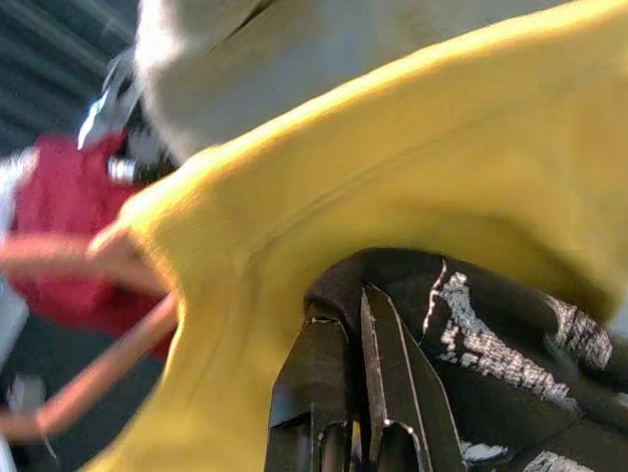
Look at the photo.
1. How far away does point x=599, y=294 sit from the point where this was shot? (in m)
I'd estimate 0.127 metres.
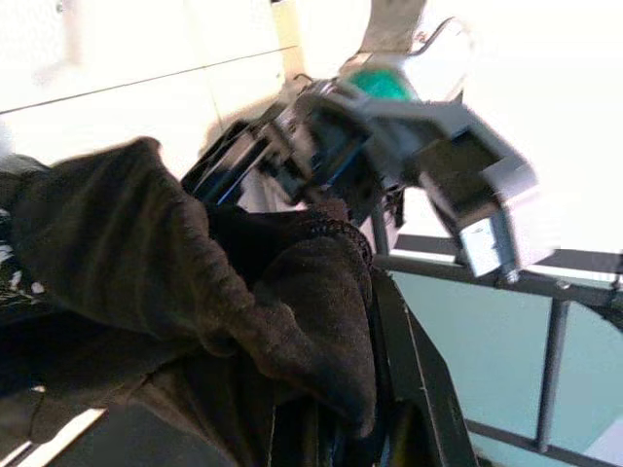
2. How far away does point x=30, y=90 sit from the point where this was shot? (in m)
I'd estimate 0.718 metres.
